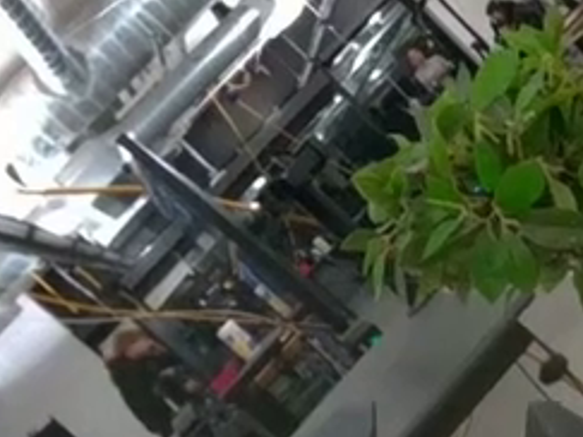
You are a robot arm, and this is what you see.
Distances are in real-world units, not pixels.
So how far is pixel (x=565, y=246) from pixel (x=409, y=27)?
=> 472.3cm
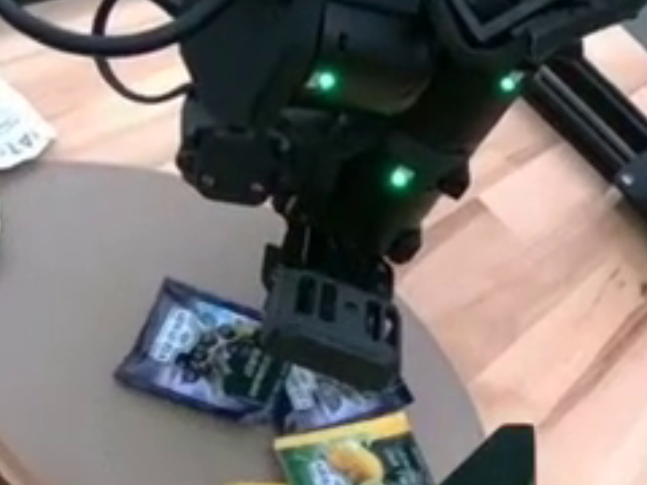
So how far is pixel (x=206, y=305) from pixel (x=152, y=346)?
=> 3.7cm
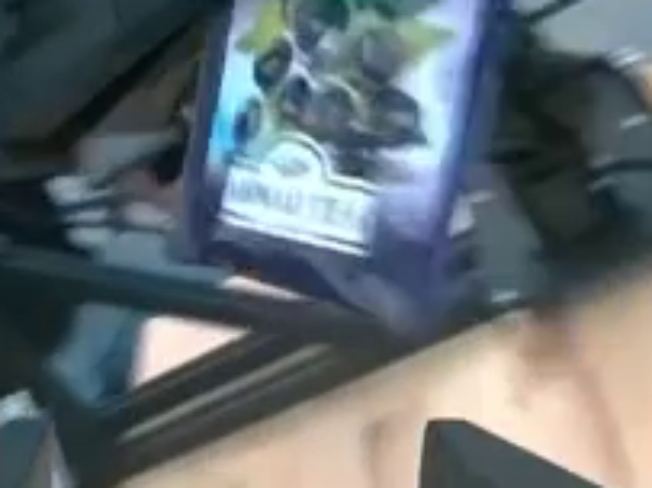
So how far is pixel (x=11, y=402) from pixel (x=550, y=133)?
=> 38.6cm
